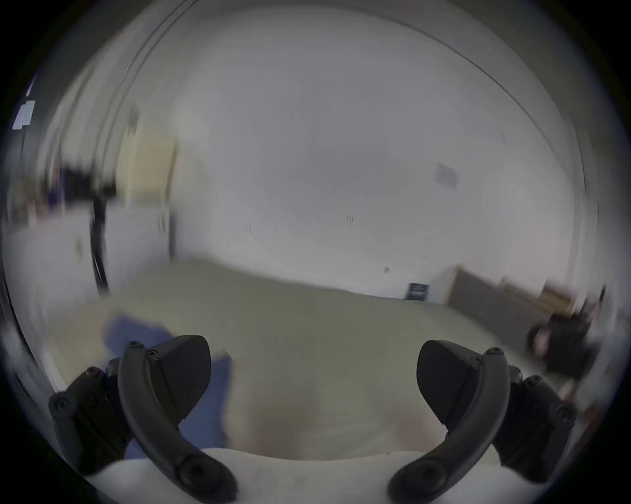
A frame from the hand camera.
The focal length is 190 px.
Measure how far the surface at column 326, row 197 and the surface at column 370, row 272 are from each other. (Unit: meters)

approx 0.580m

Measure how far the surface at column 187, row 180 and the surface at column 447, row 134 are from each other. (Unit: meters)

approx 1.992m

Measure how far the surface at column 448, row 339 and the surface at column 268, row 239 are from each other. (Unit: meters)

approx 1.180m

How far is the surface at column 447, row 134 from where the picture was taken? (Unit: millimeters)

Looks like 990mm.

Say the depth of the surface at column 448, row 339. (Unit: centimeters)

I'd say 67.0cm.

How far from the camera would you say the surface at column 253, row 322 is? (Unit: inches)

About 26.2in.

